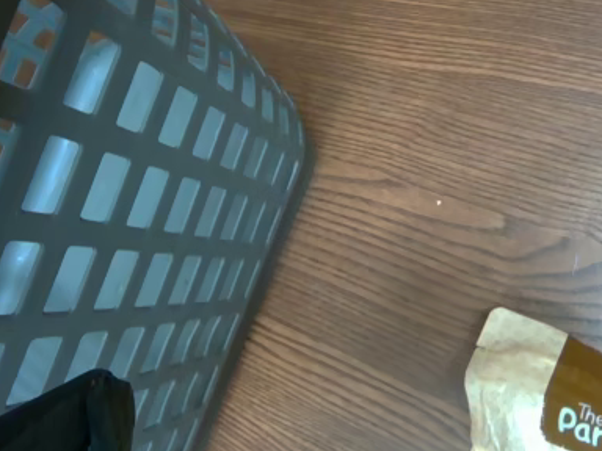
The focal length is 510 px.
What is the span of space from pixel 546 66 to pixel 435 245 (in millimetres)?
136

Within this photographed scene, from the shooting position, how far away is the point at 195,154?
0.779 feet

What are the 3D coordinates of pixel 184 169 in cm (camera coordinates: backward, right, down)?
(-23.5, -5.1, -2.5)

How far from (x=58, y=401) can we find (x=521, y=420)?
9.36 inches

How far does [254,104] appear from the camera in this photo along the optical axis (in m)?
0.269

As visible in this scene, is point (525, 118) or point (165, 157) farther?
point (525, 118)

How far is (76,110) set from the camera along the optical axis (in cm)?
17.5

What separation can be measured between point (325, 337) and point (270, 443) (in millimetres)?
85

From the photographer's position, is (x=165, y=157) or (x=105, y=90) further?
(x=165, y=157)

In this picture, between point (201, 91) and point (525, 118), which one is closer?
point (201, 91)

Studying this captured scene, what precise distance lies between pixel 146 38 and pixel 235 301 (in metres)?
0.182

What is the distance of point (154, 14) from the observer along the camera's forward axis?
0.193 meters

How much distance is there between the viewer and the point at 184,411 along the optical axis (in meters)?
0.320

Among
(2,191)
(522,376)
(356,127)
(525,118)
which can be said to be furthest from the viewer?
(356,127)

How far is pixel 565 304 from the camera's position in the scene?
285 millimetres

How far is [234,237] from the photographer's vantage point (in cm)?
29.8

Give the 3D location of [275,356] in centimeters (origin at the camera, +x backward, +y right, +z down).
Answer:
(-36.9, -1.7, 9.3)

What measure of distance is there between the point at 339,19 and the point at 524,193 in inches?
7.60

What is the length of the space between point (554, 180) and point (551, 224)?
2.8 cm

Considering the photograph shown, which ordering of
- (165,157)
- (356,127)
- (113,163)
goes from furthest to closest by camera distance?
(356,127), (165,157), (113,163)

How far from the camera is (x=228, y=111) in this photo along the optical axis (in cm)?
24.8

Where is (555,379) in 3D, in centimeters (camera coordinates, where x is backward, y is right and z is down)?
(-24.6, 13.0, 7.9)

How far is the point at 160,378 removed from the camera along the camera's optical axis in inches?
11.07
